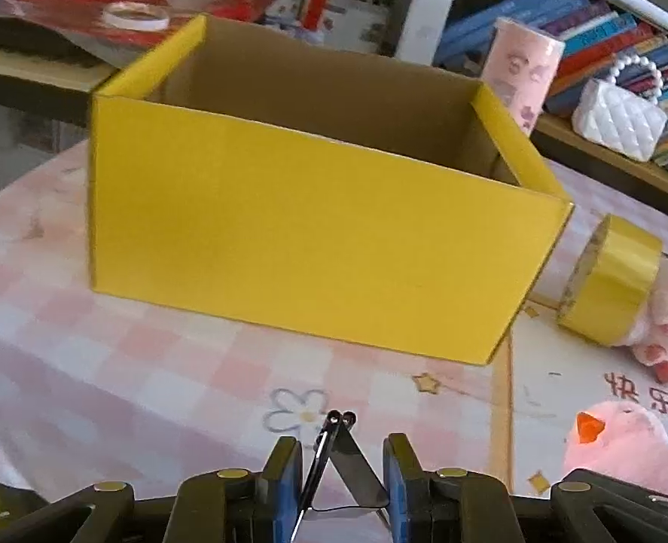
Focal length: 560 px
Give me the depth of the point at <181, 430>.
The z-distance from the camera to the point at <181, 430> is 0.253 m.

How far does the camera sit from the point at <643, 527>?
The point at <643, 527> sits 0.074 m from the camera.

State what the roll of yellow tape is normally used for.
Sticking or sealing things

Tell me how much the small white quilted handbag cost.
I can't tell what the handbag cost from the photo.

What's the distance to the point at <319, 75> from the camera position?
Relative to the camera, the point at <319, 75> sits at a depth of 0.446 m.

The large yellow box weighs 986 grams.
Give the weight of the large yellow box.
986 grams

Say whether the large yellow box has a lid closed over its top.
No, it's open

